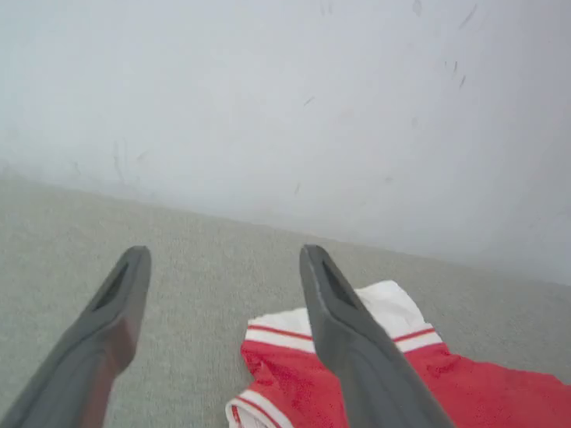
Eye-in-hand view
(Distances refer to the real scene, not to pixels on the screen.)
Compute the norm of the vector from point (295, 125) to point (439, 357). Around 32.3 centimeters.
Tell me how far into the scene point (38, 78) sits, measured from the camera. Depth: 44.8 centimeters.
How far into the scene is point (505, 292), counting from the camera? Close to 47.4 centimeters.
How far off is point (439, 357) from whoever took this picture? Point (439, 357) sits about 32.4 centimeters away.
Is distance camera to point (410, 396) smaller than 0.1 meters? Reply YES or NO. YES
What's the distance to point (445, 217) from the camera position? Depth: 63.5 centimeters.
